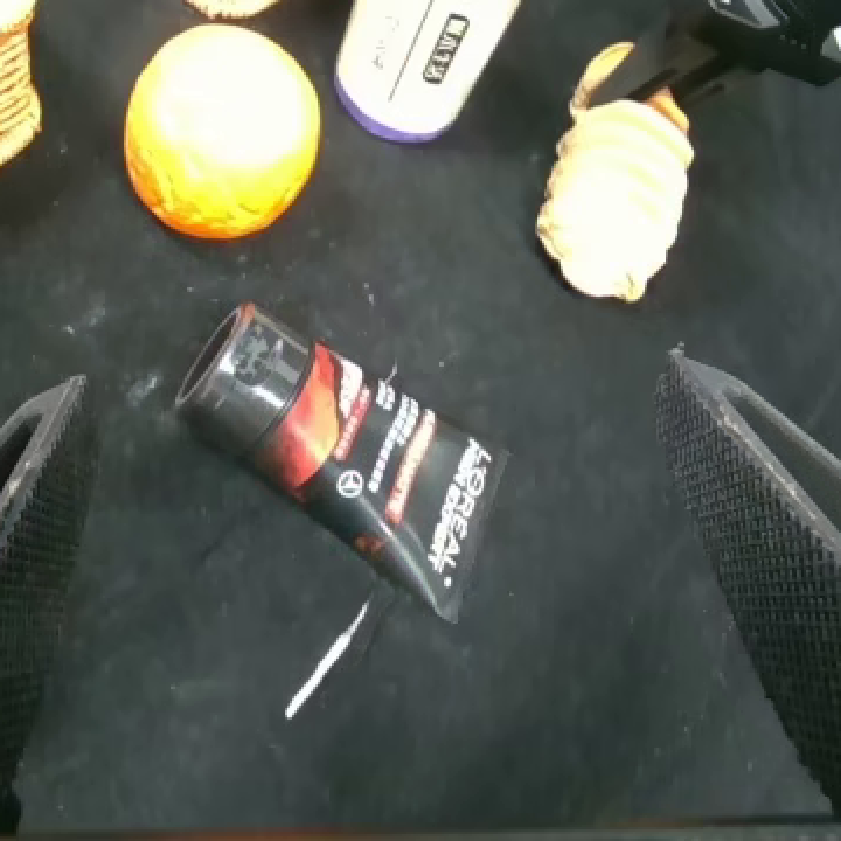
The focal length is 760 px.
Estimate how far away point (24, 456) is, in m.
0.093
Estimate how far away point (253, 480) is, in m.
0.281
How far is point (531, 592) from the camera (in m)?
0.296
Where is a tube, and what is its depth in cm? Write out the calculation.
Pixel: (379, 466)
Edge pixels: (309, 513), (395, 392)
Size in pixels = √((395 - 309)² + (513 - 392)²) = 148 px
True size ≈ 5.4 cm
Distance = focal length · true size / size in pixels = 760 · 5.4 / 148 = 27.7 cm
